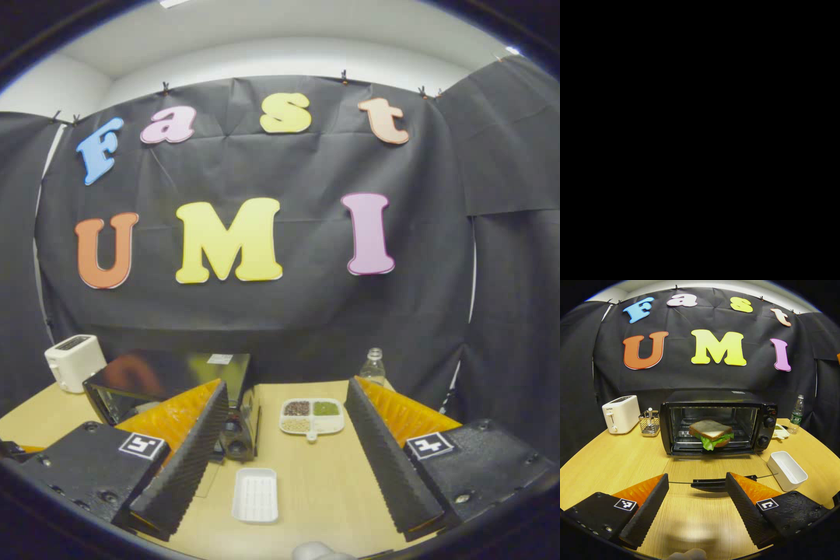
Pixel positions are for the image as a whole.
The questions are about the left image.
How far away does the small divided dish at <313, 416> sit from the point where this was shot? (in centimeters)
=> 53.9 cm
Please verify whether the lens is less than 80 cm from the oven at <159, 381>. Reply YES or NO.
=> YES
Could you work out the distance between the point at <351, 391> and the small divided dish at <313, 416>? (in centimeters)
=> 51.7 cm
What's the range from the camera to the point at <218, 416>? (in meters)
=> 0.115 m
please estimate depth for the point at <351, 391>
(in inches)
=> 5.2 in
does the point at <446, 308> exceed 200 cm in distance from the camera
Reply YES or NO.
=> NO
